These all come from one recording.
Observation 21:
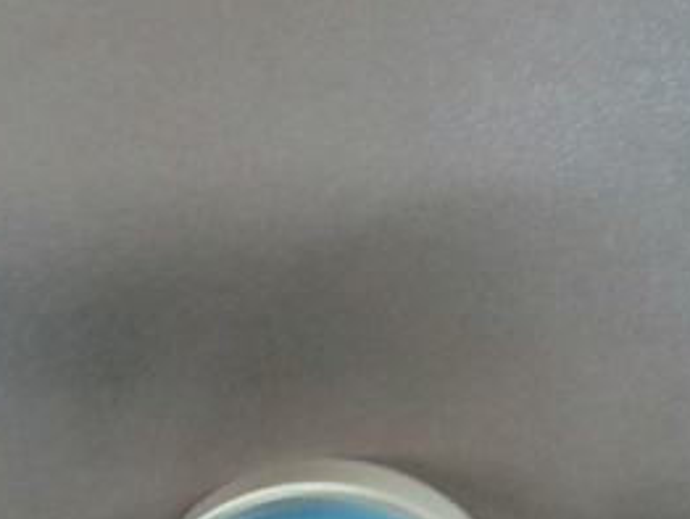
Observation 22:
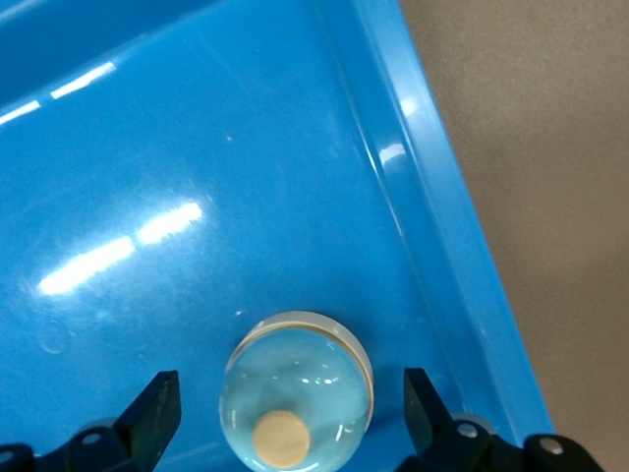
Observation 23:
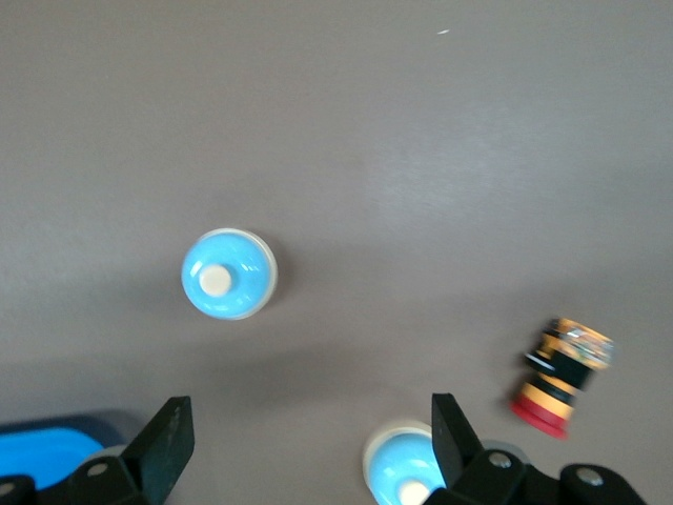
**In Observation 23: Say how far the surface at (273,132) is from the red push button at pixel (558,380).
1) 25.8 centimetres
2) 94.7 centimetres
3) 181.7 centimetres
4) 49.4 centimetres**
1

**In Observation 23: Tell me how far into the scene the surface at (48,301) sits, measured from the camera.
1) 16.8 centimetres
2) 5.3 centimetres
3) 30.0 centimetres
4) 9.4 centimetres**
3

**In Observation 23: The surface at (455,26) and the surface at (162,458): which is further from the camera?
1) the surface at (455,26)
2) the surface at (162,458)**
1

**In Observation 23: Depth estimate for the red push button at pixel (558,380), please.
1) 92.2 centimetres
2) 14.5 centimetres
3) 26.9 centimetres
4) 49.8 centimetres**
3

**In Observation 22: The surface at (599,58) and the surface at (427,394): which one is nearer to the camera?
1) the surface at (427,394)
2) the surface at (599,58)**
1

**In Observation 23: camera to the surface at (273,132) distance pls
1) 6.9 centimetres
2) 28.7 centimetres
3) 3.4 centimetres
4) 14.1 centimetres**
2

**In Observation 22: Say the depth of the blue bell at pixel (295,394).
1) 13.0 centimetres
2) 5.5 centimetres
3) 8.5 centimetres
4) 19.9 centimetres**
1

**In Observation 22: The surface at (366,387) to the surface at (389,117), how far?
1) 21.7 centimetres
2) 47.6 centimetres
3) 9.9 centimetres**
3

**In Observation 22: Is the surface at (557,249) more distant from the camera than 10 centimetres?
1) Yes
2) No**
1

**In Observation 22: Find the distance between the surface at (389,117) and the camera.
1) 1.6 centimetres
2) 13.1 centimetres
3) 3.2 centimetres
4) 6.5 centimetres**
2

